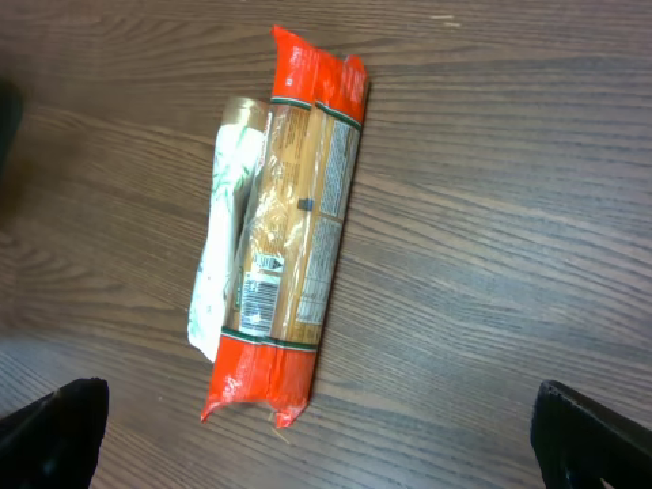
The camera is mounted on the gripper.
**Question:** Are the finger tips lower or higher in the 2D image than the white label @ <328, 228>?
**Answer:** lower

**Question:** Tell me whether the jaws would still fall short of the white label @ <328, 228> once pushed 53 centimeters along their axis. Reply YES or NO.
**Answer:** NO

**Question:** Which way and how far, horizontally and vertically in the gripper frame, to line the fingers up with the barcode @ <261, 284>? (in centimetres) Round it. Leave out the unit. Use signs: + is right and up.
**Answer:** -4, -9

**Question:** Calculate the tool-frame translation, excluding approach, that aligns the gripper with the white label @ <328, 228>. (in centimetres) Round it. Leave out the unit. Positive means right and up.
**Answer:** 1, -6

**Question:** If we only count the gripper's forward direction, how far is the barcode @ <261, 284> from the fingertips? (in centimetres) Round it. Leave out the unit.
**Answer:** 21

